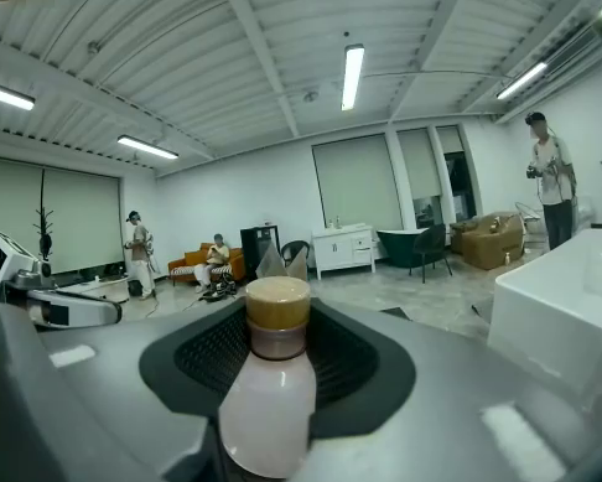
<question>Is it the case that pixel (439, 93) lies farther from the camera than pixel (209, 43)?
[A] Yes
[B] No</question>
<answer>[A]</answer>
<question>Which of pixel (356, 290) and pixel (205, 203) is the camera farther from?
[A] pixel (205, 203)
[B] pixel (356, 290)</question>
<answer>[A]</answer>
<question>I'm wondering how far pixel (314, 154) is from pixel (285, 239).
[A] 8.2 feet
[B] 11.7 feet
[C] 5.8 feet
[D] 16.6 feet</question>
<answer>[C]</answer>
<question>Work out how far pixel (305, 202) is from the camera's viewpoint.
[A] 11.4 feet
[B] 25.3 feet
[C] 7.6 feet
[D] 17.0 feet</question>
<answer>[A]</answer>
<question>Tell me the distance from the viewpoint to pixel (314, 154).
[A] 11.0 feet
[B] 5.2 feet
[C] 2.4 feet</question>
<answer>[A]</answer>
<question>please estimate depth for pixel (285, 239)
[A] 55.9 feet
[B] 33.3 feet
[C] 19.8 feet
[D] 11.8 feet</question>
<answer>[D]</answer>
